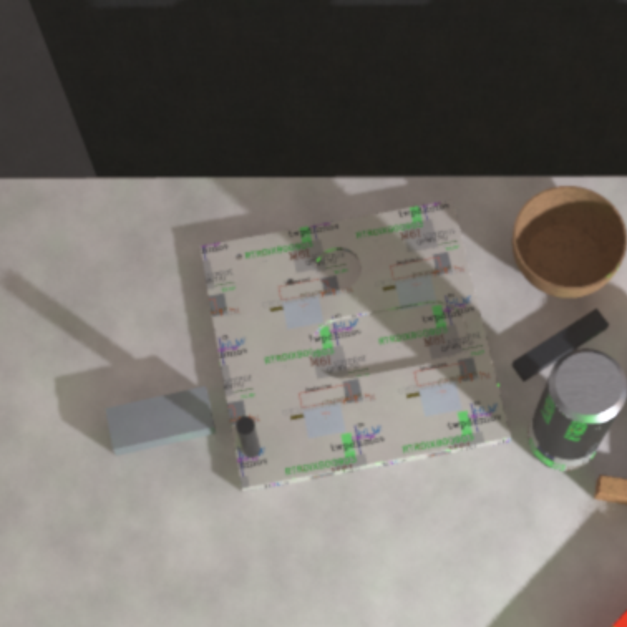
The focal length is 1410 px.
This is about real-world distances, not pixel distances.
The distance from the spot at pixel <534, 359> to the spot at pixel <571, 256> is 0.094 metres.
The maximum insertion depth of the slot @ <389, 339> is 0.005 metres.
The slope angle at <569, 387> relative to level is 0 degrees.
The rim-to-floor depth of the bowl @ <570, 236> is 0.041 metres.
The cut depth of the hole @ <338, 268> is 0.006 metres.
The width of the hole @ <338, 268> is 0.036 metres.
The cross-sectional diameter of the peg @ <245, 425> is 0.014 metres.
